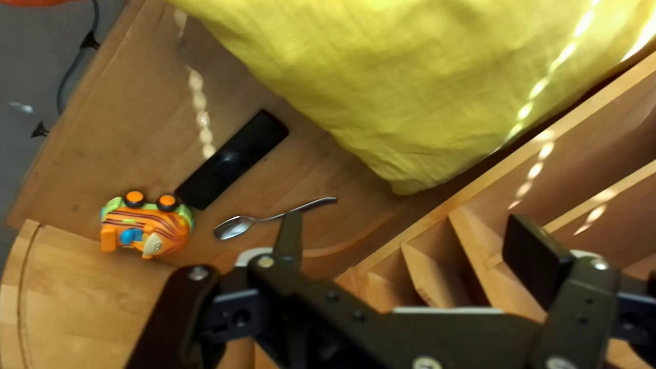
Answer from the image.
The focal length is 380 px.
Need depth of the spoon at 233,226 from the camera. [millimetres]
613 millimetres

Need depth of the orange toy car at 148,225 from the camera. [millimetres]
532 millimetres

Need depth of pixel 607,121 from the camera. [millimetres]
360 millimetres

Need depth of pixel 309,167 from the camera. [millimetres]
568 millimetres

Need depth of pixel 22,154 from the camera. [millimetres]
1316 millimetres

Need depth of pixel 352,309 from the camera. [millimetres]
87 millimetres

